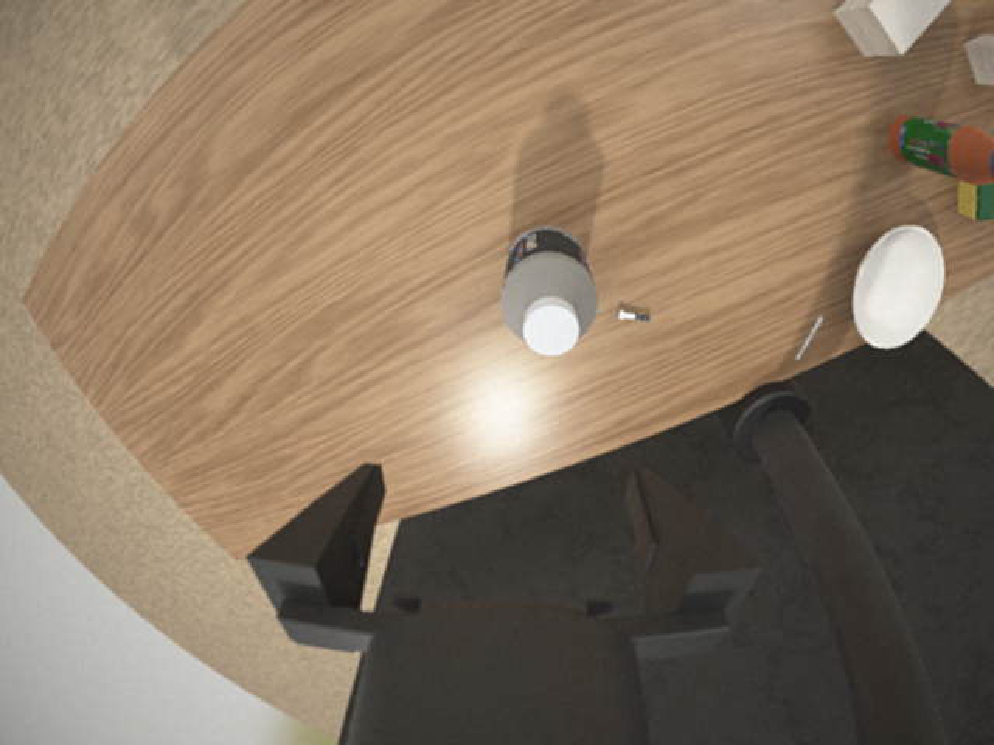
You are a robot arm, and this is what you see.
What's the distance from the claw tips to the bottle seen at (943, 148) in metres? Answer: The bottle seen at (943, 148) sits 0.384 m from the gripper's fingertips.
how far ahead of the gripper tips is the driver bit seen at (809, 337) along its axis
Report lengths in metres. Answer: The forward distance from the fingertips along the approach axis to the driver bit seen at (809, 337) is 0.245 m.
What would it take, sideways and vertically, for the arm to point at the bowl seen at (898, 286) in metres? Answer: The in-plane displacement between the gripper axis and the bowl seen at (898, 286) amounts to 0.370 m right and 0.002 m up.
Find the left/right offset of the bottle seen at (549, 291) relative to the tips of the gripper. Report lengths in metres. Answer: The left/right gap between the gripper fingers and the bottle seen at (549, 291) measures 0.022 m right.
